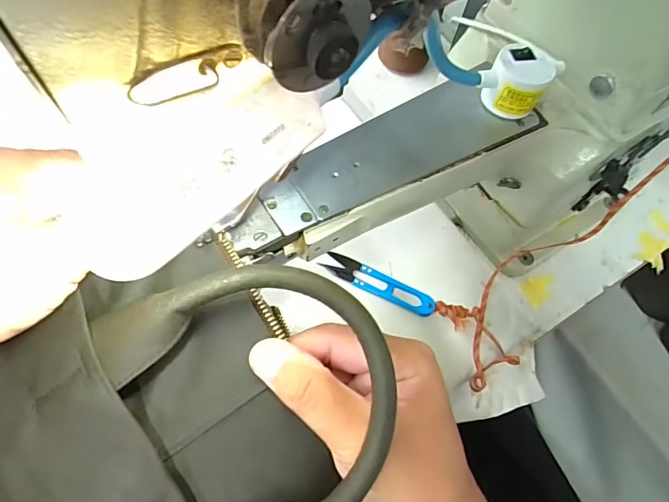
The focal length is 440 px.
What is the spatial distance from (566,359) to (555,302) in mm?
289

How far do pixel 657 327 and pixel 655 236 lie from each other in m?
0.23

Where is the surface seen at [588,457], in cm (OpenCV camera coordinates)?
(38.8, 31.5, 67.6)

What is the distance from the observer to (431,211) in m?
0.41

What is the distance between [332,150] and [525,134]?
12.7cm

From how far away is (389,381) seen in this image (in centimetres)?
17.9

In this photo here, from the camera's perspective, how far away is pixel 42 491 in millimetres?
187

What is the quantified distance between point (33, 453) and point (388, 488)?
0.501ft

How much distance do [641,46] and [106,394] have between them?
1.089 ft

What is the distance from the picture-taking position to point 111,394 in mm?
191

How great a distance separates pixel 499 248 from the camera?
15.90 inches

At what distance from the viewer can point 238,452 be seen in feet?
0.65

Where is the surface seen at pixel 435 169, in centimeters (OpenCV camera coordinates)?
(6.1, -4.9, 26.9)

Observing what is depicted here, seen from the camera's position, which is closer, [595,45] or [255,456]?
[255,456]

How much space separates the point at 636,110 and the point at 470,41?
0.13 metres

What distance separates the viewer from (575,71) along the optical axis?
0.934 ft

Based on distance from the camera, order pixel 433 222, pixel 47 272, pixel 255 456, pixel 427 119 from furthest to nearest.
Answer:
pixel 433 222, pixel 427 119, pixel 255 456, pixel 47 272

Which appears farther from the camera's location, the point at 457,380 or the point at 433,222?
the point at 433,222

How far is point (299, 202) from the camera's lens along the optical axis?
0.25 metres

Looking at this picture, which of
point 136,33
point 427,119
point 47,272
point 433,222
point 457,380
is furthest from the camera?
point 433,222

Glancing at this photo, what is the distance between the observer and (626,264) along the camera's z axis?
42.2 cm

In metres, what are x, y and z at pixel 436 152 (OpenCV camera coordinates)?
(0.063, -0.061, 0.274)

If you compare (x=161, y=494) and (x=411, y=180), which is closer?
(x=161, y=494)
